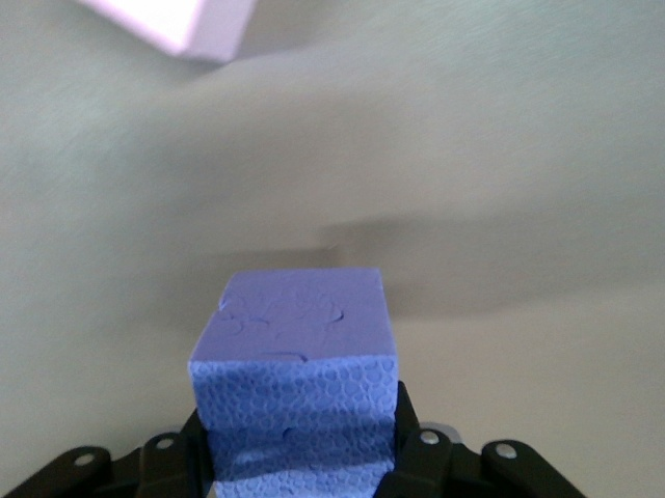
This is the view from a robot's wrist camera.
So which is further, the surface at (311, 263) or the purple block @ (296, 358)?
The surface at (311, 263).
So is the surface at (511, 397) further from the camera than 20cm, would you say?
Yes.
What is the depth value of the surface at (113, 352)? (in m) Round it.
0.25m.
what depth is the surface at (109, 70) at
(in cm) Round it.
18cm.
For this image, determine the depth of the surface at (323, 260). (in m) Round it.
0.22m.
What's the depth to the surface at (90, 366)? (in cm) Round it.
25cm.
